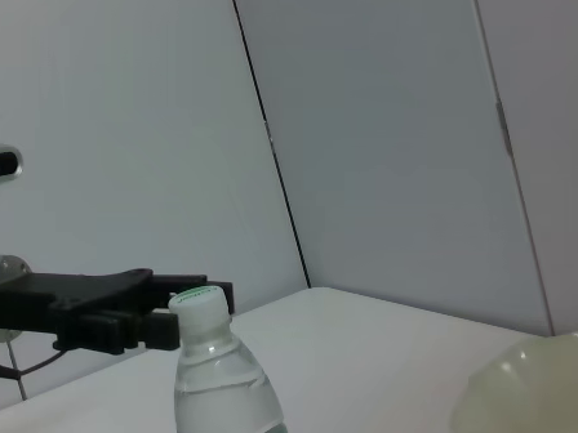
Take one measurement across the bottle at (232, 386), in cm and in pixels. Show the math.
Real span ≈ 5.3 cm
Edge pixels: (175, 400), (266, 378)
Apparent span = √((266 − 175)² + (400 − 378)²) = 94 px
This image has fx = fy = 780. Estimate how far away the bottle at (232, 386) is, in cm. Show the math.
Distance = focal length × real span ÷ apparent span = 780 × 5.3 ÷ 94 = 44.0 cm
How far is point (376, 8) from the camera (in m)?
0.774
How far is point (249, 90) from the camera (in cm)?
102.7
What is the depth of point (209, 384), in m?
0.424
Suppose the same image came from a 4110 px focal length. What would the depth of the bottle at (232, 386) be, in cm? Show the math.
Distance = focal length × real span ÷ apparent span = 4110 × 5.3 ÷ 94 = 231.7 cm
